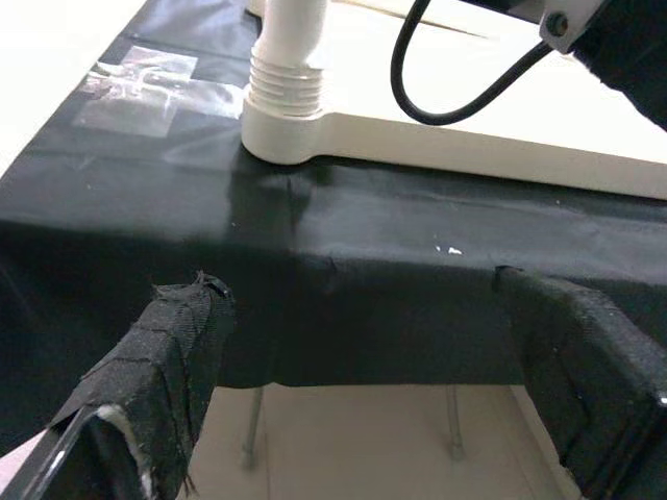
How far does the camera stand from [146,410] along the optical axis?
0.206 feet

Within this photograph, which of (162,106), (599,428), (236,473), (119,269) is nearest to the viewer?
(599,428)

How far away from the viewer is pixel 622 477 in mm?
64

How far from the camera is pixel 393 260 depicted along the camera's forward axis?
9.64 inches

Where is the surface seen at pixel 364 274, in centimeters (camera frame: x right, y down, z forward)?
(1.7, 1.2, 24.4)

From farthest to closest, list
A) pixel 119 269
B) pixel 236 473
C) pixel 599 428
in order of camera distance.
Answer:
pixel 236 473
pixel 119 269
pixel 599 428

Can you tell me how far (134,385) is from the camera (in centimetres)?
6.1

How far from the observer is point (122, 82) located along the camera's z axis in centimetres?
28.8

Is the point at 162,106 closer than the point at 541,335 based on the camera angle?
No

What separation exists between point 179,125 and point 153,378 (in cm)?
24.5

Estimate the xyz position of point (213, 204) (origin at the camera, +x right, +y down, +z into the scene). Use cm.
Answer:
(-6.6, -2.7, 23.3)

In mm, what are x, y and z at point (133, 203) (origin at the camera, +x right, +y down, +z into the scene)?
(-102, -26, 217)

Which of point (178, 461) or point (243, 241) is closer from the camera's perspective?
point (178, 461)

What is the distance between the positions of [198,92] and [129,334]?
0.275 metres

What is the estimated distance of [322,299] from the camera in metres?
0.246

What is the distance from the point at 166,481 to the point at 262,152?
22.1 cm

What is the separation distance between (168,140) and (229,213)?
7.2 cm

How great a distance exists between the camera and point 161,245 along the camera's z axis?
0.211 metres

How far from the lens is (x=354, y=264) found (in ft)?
0.786

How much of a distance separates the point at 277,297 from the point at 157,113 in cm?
14.8

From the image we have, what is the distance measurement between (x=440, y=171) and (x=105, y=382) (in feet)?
0.930

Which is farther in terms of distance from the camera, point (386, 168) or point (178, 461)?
point (386, 168)

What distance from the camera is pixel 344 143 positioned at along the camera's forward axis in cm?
28.0
